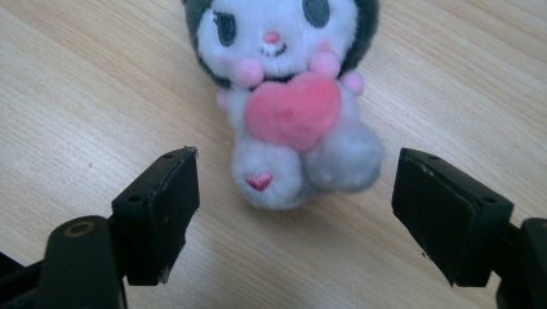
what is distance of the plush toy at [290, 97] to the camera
About 85 mm
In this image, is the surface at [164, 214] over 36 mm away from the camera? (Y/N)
Y
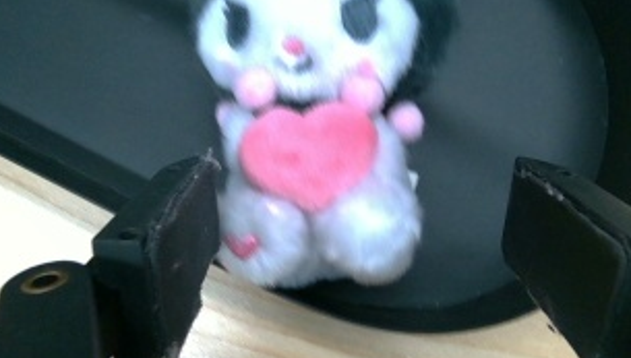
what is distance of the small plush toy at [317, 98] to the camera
About 107 mm
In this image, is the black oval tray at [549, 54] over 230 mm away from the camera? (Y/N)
N
